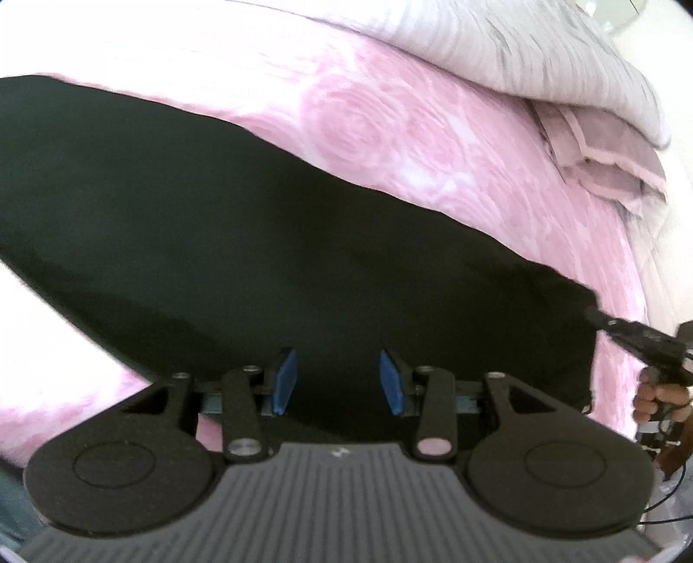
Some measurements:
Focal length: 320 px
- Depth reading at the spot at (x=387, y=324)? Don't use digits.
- Two hundred fifty-six millimetres
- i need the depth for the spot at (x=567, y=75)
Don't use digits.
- Four hundred thirteen millimetres
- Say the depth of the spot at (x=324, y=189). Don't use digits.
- Two hundred seventy-six millimetres
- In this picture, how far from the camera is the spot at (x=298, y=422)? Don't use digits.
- Two hundred two millimetres
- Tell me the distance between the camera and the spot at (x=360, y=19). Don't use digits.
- Three hundred sixty-six millimetres
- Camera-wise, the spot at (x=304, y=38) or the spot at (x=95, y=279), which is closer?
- The spot at (x=95, y=279)
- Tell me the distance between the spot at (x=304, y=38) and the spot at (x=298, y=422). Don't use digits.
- Four hundred fifty-three millimetres
